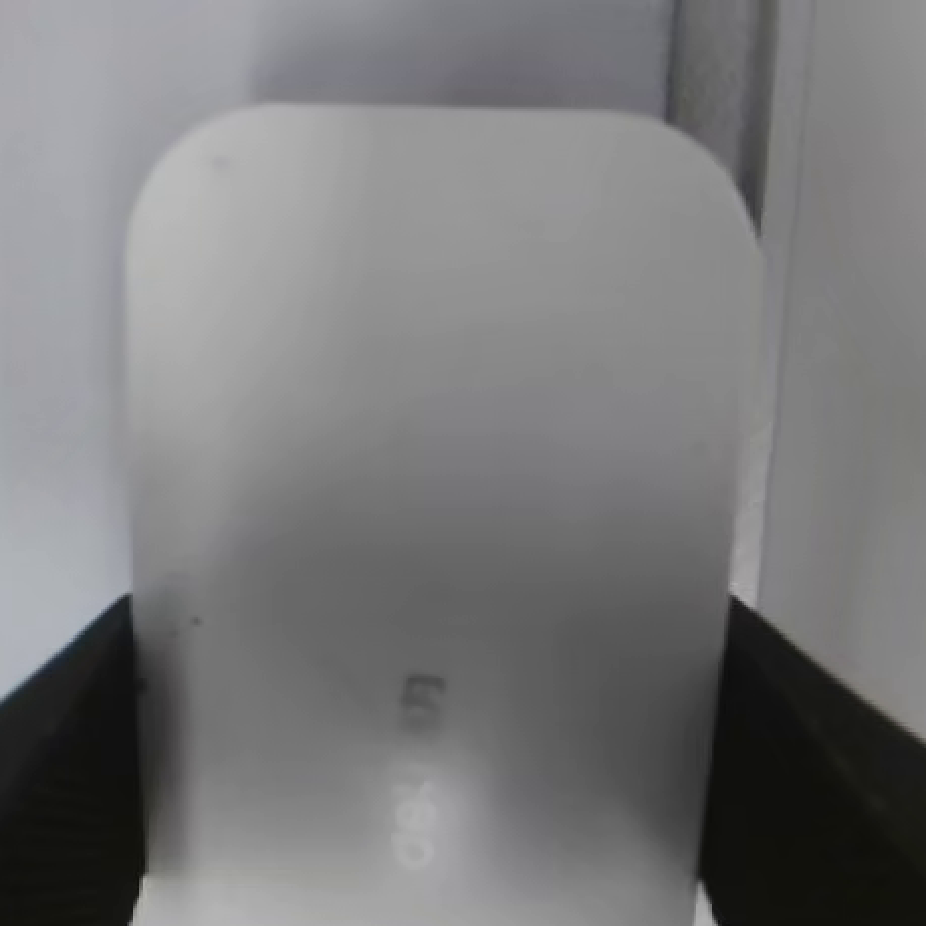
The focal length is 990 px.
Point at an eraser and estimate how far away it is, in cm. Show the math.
Position in the image: (434, 507)
Opposite edges: (134, 536), (731, 536)
Size in the image = 731 - 134 = 597 px
Real size ≈ 5.8 cm
Depth = focal length × real size / size in the image = 990 × 5.8 / 597 = 9.6 cm
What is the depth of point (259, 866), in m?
0.103
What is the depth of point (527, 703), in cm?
9.9
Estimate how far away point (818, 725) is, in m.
0.087
